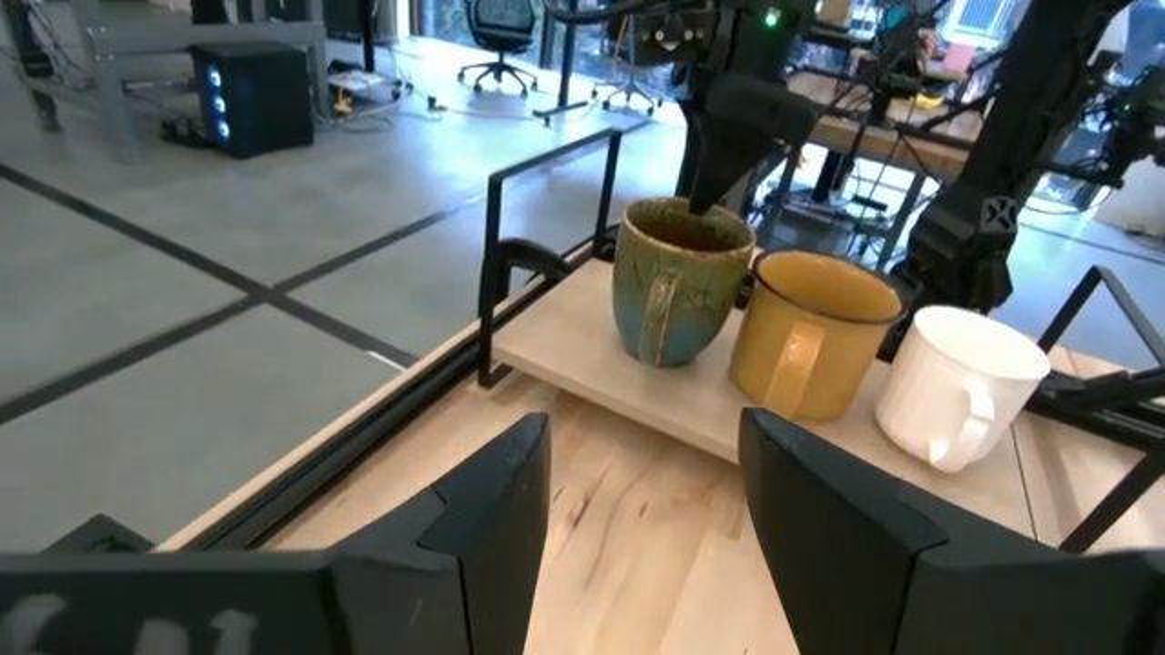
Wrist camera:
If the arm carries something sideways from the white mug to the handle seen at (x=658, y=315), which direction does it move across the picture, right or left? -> Left
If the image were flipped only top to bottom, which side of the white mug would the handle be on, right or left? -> Left
